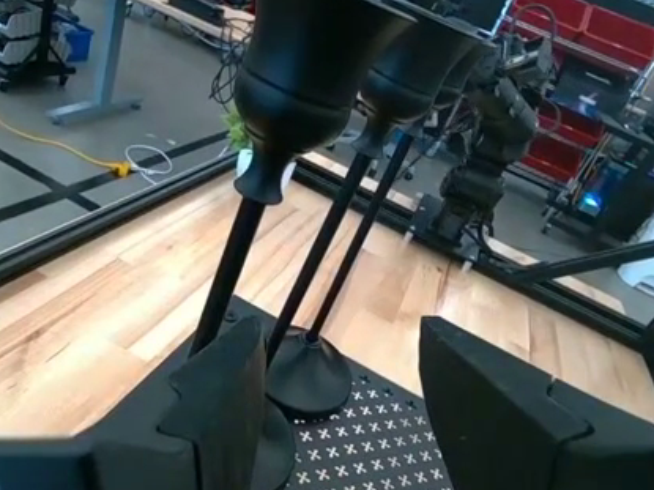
Input: Is the point at x=115, y=188 at less than 100 centimetres from the camera?
Output: no
Input: Compared with the point at x=369, y=285, is the point at x=2, y=95 closer to the camera?
Output: no
Input: How far is the point at x=421, y=418 from me, looking through this camera? In centimetres, please. No need to be exact. Leave out the unit.
Output: 31
Input: Farther one, the point at x=18, y=141 or the point at x=627, y=35?
Output: point at x=627, y=35
